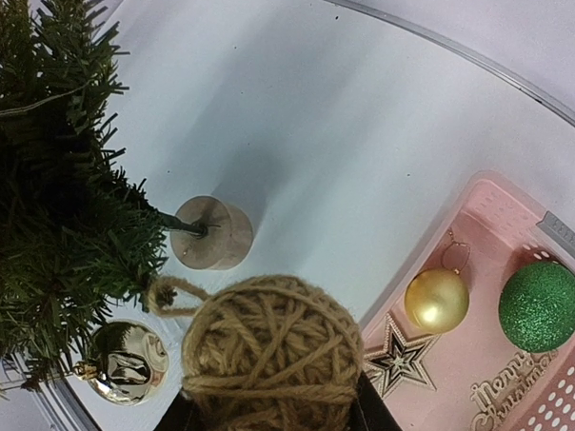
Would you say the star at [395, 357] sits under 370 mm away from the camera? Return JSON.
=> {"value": true}
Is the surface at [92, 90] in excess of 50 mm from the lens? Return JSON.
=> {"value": true}
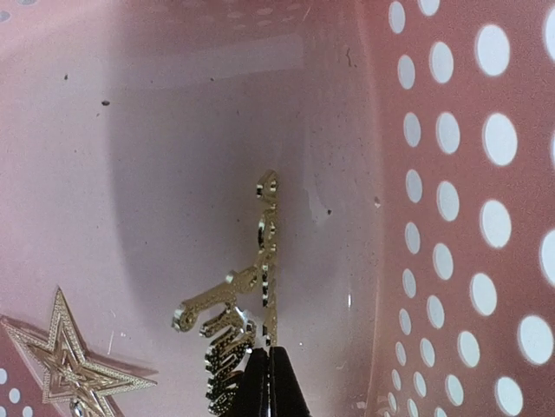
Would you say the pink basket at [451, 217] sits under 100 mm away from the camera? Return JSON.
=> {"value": true}
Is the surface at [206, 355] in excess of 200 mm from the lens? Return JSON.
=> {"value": false}
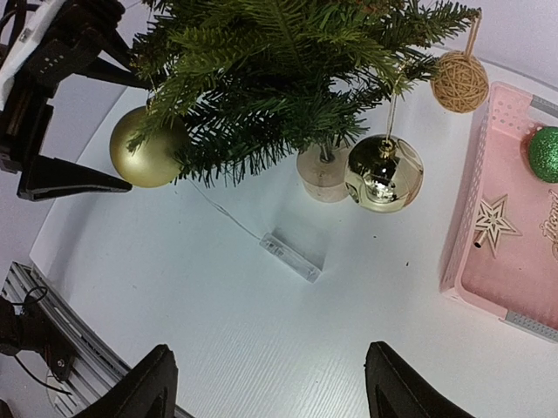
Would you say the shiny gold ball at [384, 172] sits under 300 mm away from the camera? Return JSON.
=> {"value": true}
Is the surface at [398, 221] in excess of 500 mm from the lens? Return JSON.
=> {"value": false}
